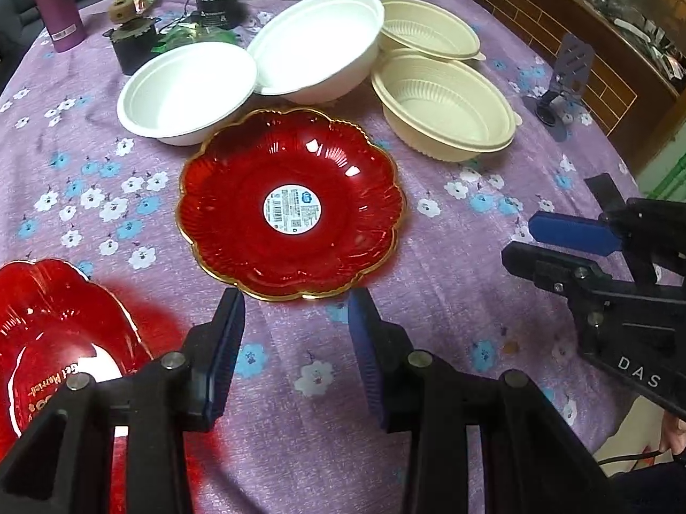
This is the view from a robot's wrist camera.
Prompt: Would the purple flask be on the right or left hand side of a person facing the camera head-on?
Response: right

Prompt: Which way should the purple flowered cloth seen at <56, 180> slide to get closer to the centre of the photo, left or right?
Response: right

